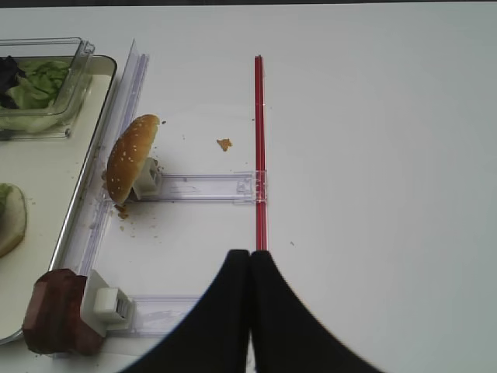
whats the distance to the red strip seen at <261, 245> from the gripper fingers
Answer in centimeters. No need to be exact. 25 cm
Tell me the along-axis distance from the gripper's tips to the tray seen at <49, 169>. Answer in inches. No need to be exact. 12 in
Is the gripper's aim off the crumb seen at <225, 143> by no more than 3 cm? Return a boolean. False
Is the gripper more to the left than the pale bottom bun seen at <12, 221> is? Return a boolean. False
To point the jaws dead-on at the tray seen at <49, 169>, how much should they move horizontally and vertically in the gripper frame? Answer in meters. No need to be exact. Left by 0.22 m, down by 0.08 m
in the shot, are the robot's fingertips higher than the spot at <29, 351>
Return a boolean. True
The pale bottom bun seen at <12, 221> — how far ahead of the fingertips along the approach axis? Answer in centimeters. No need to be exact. 23 cm
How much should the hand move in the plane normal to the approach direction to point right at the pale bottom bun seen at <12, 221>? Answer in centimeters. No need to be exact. Left by 23 cm, down by 10 cm
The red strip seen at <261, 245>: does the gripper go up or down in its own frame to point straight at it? Down
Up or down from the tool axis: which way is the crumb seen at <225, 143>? Down
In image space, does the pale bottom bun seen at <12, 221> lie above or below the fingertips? Above
